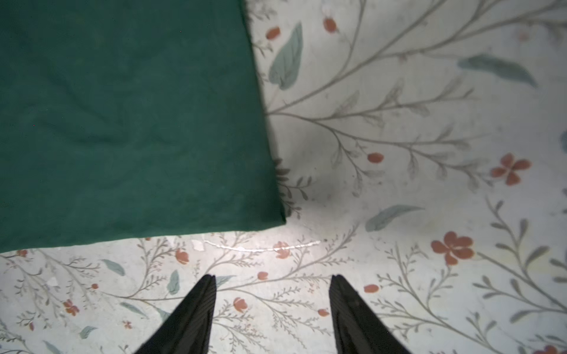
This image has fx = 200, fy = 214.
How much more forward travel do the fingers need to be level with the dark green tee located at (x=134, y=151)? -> around 7.6 centimeters
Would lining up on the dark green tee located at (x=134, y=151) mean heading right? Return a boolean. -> false
